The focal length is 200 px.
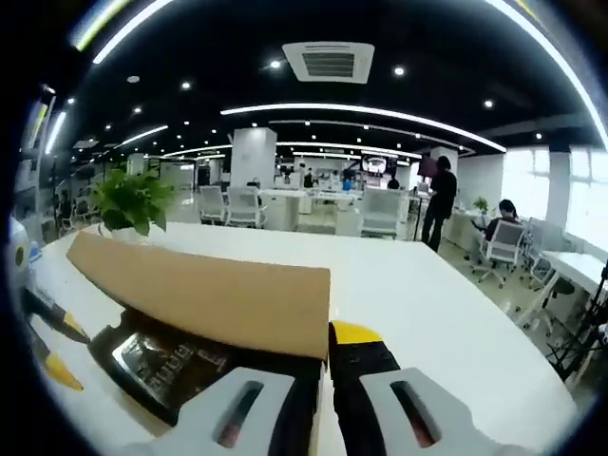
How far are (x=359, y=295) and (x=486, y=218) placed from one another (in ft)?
11.970

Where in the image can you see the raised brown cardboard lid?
(204, 294)

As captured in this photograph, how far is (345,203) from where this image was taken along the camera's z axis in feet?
9.505

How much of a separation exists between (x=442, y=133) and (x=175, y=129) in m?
7.109

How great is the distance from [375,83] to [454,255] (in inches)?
127.14

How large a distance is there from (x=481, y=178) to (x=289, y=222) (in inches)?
201.55

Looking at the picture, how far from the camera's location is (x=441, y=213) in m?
2.548

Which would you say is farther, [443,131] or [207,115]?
[443,131]

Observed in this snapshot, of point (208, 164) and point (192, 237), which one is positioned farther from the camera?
point (208, 164)

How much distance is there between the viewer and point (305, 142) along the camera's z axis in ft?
17.638

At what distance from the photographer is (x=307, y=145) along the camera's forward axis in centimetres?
525.8

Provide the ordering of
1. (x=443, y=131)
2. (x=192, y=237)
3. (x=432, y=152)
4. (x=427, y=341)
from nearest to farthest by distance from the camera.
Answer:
1. (x=427, y=341)
2. (x=192, y=237)
3. (x=443, y=131)
4. (x=432, y=152)

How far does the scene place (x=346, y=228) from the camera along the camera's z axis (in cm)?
294.3

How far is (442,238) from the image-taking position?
3962 mm

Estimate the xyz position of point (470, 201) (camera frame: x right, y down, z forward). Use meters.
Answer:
(4.240, -0.824, 4.384)

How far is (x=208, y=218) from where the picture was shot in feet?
9.336

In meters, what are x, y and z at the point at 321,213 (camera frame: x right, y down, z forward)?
(0.079, -0.501, 5.550)

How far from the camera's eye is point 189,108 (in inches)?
118.28
